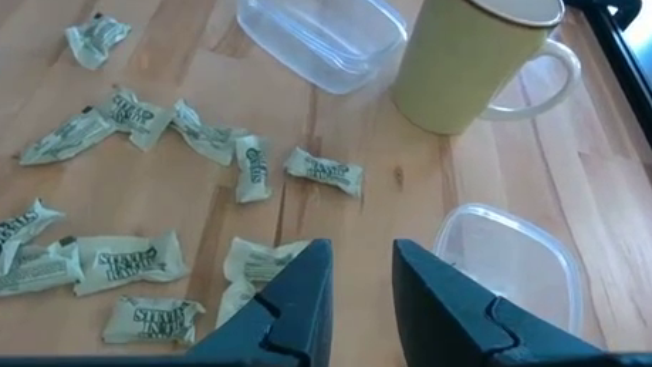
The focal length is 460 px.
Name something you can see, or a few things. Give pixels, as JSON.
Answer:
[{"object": "clear shallow bin", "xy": [317, 19]}]

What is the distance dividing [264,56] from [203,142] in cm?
11.4

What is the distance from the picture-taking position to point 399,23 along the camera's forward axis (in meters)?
0.392

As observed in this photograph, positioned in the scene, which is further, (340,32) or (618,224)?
(340,32)

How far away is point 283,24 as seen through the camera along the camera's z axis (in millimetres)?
377

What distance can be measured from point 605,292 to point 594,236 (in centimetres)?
4.9

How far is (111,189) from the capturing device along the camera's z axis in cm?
27.8

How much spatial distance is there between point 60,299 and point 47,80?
162 millimetres

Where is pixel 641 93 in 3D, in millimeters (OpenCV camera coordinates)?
(339, -97, 492)

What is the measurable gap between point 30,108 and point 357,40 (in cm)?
26.5

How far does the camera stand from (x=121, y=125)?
0.996 feet

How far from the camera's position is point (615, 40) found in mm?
553

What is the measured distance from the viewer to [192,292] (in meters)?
0.254

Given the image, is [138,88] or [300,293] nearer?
[300,293]

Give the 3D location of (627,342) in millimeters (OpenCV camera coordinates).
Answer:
(204, 107, 309)

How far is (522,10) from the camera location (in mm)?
306

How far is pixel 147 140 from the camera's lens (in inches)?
12.01

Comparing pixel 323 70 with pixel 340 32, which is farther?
pixel 340 32
